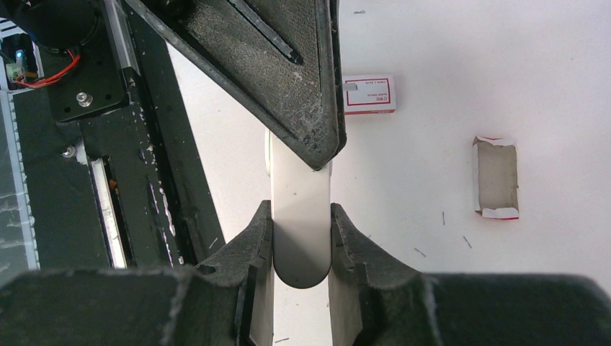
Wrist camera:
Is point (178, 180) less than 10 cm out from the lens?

No.

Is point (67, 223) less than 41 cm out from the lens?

Yes.

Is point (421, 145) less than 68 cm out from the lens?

Yes.

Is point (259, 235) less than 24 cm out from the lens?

Yes.

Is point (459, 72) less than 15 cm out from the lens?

No.

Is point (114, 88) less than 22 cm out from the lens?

No.

